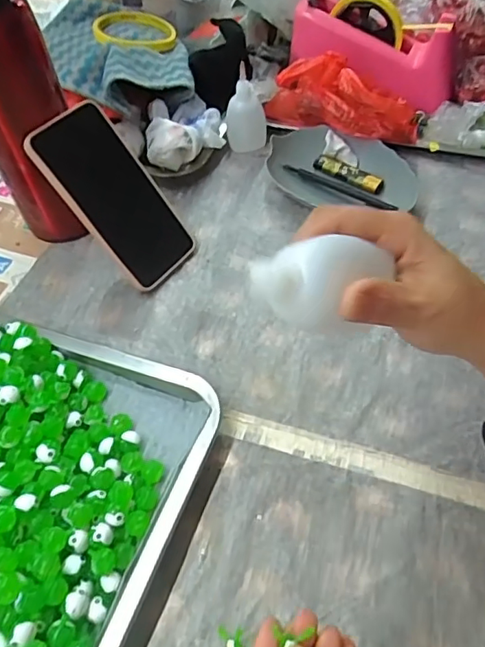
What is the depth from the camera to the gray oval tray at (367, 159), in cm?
57.6
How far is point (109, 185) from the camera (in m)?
0.478
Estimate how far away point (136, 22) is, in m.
0.627
